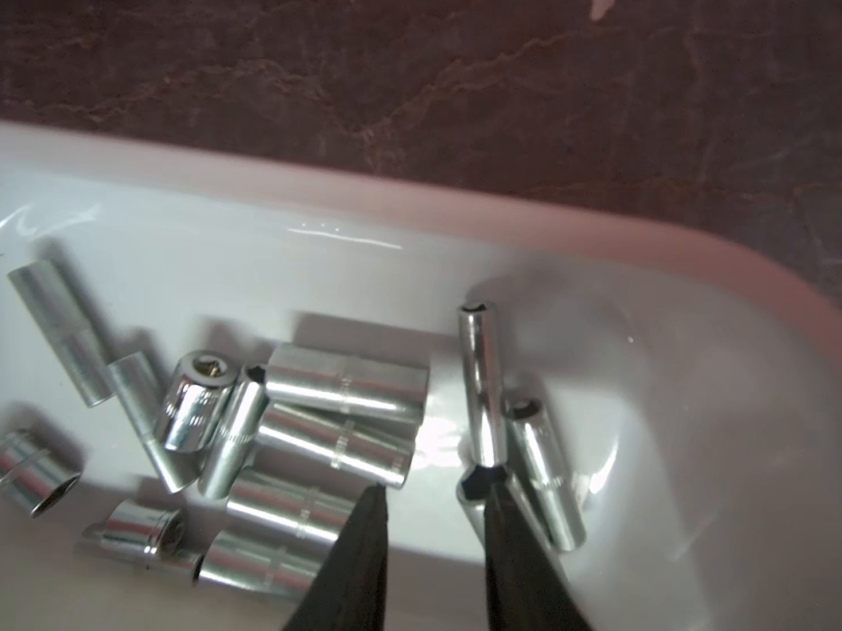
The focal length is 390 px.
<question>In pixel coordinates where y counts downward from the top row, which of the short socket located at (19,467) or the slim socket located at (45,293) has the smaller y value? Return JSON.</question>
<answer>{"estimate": "the slim socket"}</answer>
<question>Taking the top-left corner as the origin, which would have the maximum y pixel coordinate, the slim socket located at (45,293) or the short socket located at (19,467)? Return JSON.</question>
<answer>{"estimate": "the short socket"}</answer>
